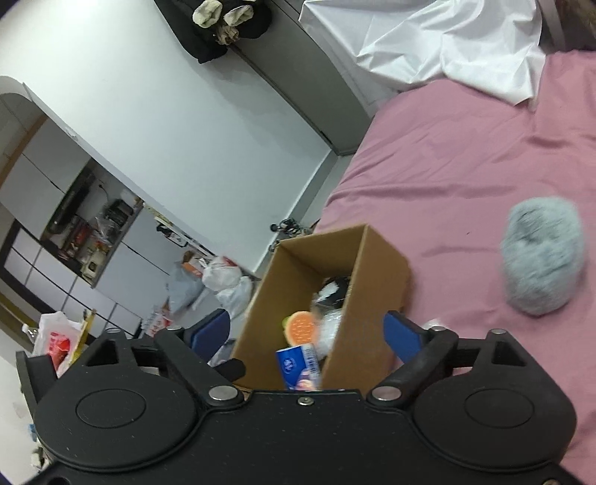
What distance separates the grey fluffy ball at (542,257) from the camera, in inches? 5.4 in from the camera.
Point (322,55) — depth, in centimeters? Its depth is about 105.3 cm.
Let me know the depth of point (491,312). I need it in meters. Estimated at 0.200 m.
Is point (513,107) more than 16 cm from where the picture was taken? yes
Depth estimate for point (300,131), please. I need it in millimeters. 1509 mm or so.
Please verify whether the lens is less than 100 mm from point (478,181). no
